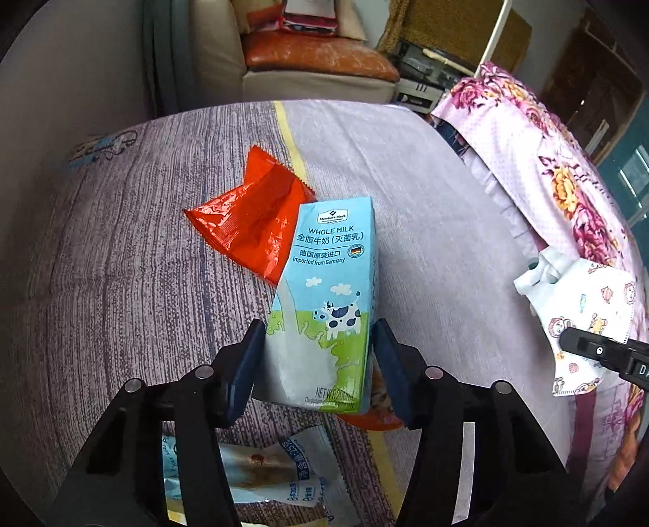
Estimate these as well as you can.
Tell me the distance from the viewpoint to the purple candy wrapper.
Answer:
I don't see the purple candy wrapper anywhere in the frame.
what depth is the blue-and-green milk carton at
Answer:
11.2 cm
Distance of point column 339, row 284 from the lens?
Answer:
11.4 cm
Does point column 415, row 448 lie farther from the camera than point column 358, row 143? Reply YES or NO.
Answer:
NO
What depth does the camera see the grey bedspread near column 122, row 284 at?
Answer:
14.2 cm
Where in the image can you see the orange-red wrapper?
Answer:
column 248, row 219
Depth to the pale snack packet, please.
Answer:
9.1 cm
